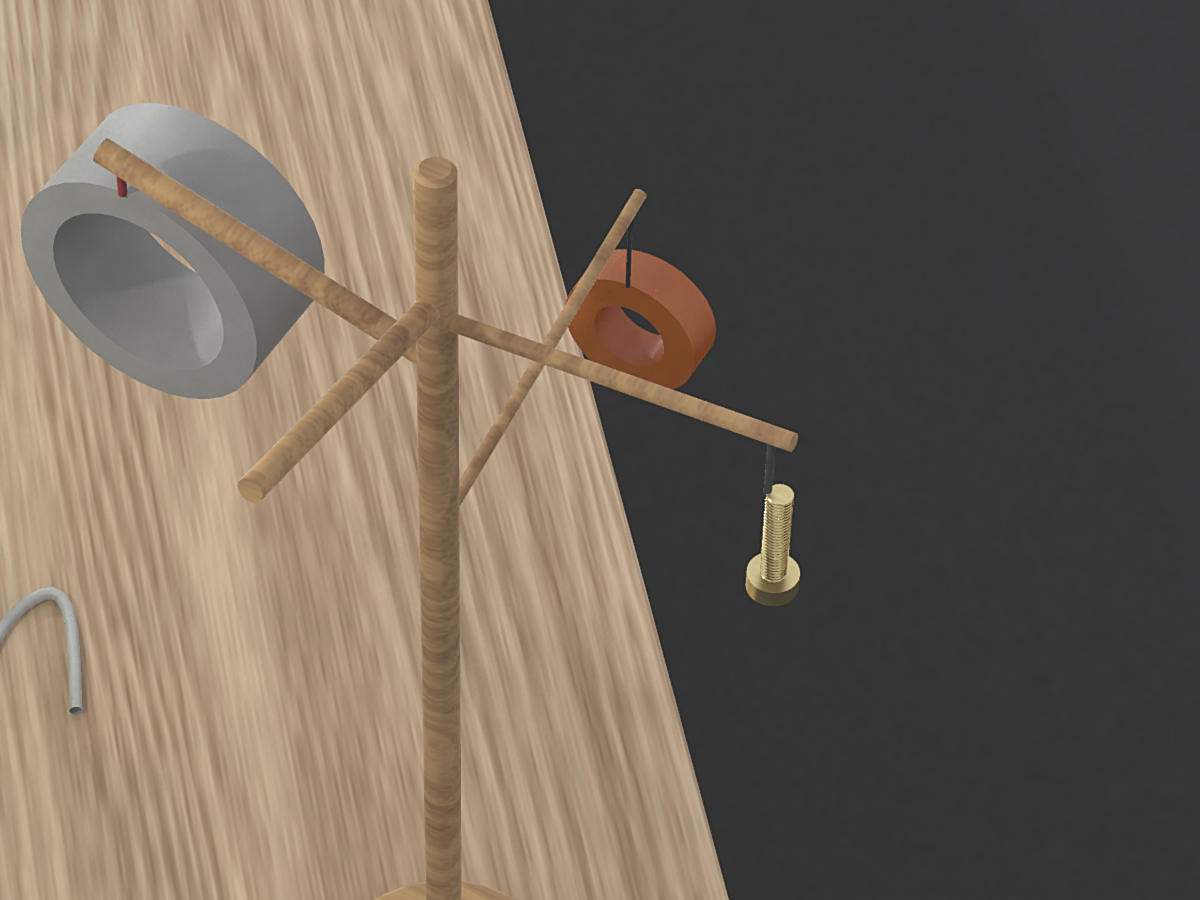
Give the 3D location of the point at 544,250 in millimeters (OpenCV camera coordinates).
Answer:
(-28, -102, 2054)

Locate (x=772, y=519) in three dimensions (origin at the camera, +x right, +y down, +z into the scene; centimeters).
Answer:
(6.0, 2.4, 140.8)

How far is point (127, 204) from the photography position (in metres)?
1.475

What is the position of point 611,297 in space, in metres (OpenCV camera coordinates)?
(0.005, -0.061, 1.622)

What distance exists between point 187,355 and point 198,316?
0.023m

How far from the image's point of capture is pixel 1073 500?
2953 mm

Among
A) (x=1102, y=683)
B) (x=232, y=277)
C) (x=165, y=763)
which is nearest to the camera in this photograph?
(x=232, y=277)

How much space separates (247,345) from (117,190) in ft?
0.251

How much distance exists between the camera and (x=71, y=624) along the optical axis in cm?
188.2

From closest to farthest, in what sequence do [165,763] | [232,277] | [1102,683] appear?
[232,277] → [165,763] → [1102,683]

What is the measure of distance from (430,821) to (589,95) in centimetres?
162.4

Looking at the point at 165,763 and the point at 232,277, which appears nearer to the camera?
the point at 232,277

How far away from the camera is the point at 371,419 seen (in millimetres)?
1977

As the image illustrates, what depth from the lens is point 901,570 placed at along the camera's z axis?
9.534 ft

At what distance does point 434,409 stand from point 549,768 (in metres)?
0.419

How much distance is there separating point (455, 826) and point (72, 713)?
10.71 inches

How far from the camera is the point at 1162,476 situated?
9.743 ft

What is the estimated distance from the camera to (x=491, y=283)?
2038 millimetres

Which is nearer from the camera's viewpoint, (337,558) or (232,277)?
(232,277)

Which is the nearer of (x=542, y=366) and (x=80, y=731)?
(x=542, y=366)

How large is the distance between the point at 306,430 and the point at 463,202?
2.400ft

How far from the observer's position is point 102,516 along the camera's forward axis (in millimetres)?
1933

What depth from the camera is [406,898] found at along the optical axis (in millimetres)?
1777
